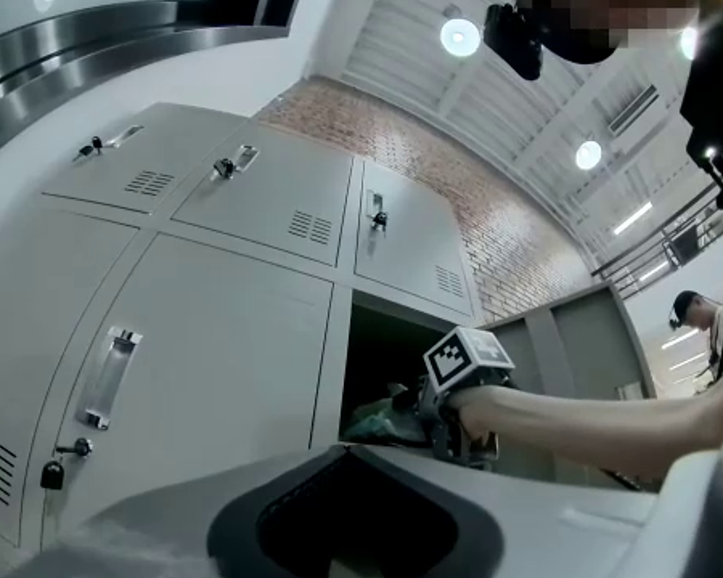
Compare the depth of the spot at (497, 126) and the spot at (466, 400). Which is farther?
spot at (497, 126)
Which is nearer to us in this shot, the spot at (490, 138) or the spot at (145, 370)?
spot at (145, 370)
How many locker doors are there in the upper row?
Three
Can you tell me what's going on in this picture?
Someone is reaching a hand-held device with a black-and-white marker cube into an open compartment of a grey metal locker.
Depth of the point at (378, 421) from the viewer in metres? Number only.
0.337
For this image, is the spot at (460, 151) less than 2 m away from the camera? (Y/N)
N
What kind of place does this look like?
An indoor space with a brick wall
